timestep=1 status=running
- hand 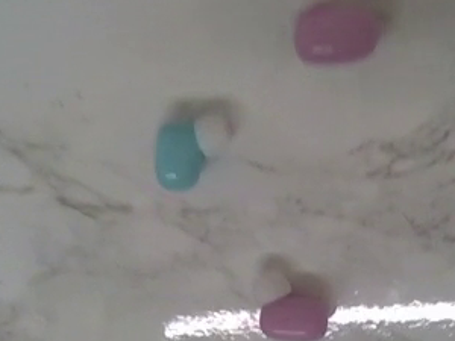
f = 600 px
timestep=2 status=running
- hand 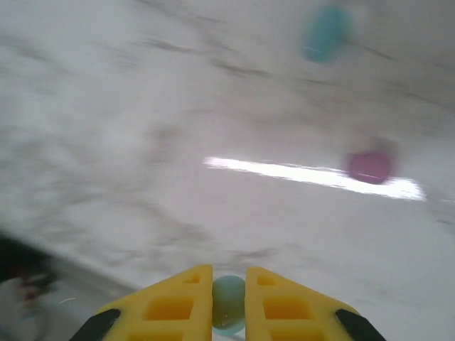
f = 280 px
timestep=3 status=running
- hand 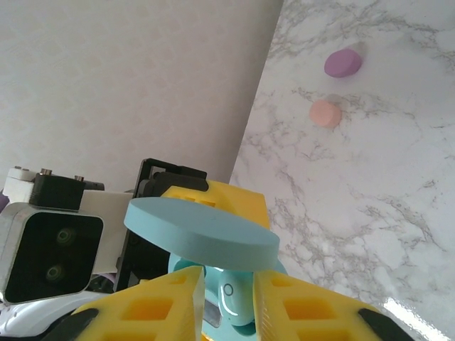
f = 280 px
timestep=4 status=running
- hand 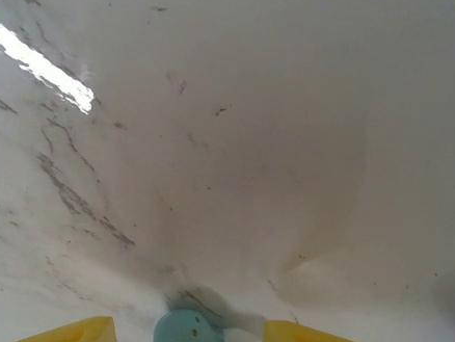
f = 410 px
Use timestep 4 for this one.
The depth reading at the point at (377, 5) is 7 cm.
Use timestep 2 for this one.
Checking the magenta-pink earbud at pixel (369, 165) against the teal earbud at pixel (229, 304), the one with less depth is the teal earbud.
